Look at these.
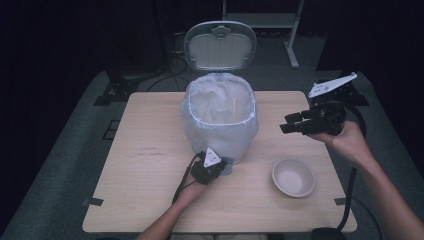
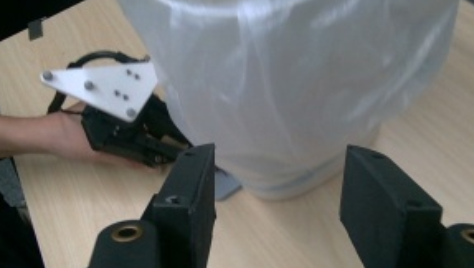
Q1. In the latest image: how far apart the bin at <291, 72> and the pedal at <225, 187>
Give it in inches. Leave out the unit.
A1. 8.5

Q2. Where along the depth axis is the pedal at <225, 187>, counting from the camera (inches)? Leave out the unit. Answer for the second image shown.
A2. 14.5

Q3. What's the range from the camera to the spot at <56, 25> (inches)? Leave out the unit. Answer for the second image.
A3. 22.9

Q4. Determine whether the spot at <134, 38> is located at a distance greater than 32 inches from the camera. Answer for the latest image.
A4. No

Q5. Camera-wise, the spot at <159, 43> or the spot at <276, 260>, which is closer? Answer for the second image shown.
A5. spot at <159, 43>

